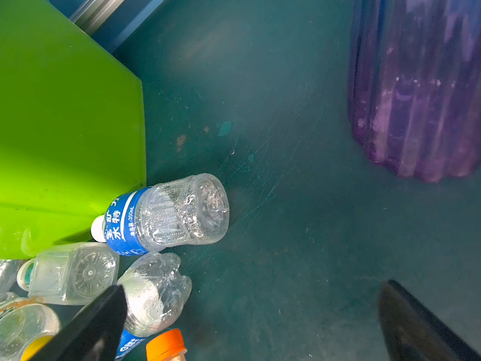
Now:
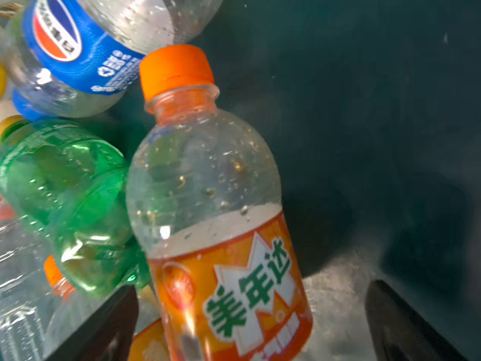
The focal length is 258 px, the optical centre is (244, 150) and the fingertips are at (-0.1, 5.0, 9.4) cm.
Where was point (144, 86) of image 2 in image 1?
[148, 359]
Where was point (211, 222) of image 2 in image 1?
out of view
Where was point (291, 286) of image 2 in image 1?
out of view
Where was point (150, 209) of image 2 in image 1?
out of view
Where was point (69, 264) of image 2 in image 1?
out of view
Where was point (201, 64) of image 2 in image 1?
[178, 338]
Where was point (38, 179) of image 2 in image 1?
out of view
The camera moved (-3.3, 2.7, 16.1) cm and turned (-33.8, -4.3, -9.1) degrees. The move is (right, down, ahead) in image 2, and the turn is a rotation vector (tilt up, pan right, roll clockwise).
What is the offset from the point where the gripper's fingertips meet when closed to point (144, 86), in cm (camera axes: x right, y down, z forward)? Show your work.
In image 1: (148, 359)
Lens distortion: small, but non-square pixels can throw off triangulation
Depth ≈ 10.2 cm
Right of the camera = (x − centre x) × depth ÷ focal length = (144 − 244) × 10.2 ÷ 258 = -4.0 cm
Down from the camera = (y − centre y) × depth ÷ focal length = (86 − 150) × 10.2 ÷ 258 = -2.5 cm
Offset = (right, down, depth) − fingertips = (-4.0, -2.5, 10.2) − (-0.1, 5.0, 9.4) = (-3.9, -7.5, 0.8) cm
Between the fingers? no
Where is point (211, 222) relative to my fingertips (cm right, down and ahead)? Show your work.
In image 1: out of view, so can't triangulate
Depth ≈ 8.2 cm
Right of the camera ≈ -1.0 cm
Down from the camera ≈ 2.1 cm
Offset = (right, down, depth) − fingertips = (-1.0, 2.1, 8.2) − (-0.1, 5.0, 9.4) = (-0.9, -2.9, -1.2) cm
Between the fingers? no
